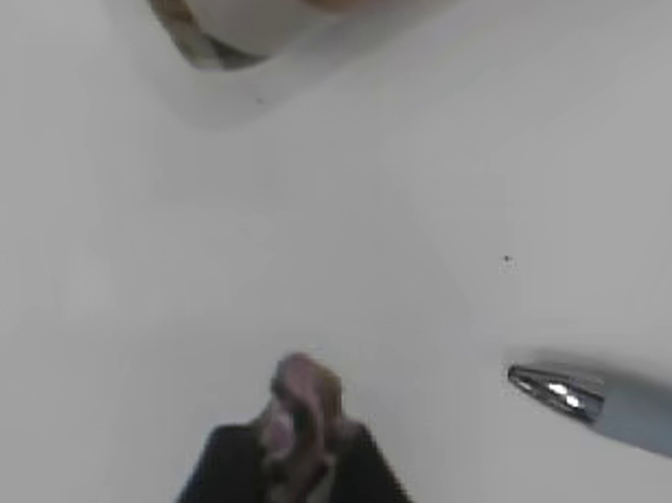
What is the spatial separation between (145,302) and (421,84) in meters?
0.06

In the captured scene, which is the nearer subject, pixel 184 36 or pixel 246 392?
pixel 184 36

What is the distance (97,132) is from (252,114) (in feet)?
0.09

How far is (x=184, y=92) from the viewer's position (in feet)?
0.62

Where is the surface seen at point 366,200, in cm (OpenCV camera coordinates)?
(0.6, -0.9, 19.4)

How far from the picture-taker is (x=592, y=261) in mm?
197

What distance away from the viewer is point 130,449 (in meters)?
0.20

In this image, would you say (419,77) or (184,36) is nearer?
(184,36)

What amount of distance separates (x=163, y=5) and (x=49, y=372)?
0.09 meters

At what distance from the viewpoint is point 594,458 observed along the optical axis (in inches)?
8.04

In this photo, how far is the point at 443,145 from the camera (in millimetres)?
193

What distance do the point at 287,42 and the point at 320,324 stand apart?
0.07 meters

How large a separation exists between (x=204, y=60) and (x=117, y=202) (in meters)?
0.05

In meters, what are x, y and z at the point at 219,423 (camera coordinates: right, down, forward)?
(-0.022, 0.032, 0.201)

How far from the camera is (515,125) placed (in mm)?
192

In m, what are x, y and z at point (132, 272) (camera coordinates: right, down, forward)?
(-0.037, 0.004, 0.196)

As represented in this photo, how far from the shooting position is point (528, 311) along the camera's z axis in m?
0.20

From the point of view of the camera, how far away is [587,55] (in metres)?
0.19

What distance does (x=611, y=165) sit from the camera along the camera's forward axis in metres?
0.19

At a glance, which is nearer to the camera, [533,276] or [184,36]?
[184,36]

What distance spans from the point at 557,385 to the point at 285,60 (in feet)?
0.25
